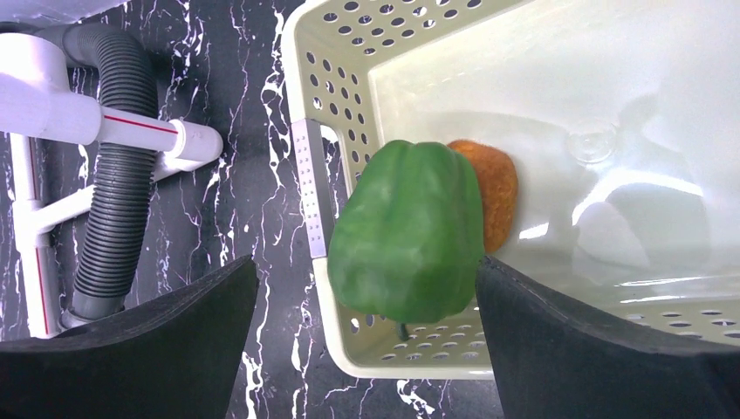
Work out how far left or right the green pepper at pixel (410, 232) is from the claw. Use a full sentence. I need to move sideways to line up with the green pepper at pixel (410, 232), and the move is 2.0 cm to the right.
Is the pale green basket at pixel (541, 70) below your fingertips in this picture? No.
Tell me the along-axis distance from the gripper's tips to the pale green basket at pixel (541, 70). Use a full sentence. The pale green basket at pixel (541, 70) lies ahead of the gripper tips, along the gripper axis, by 13.1 cm.
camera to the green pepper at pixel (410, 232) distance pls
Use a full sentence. From the lens, the green pepper at pixel (410, 232) is about 16.7 cm away.
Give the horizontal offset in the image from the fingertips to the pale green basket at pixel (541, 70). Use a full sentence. Compared with the fingertips, the pale green basket at pixel (541, 70) sits off to the side by 10.7 cm to the right.
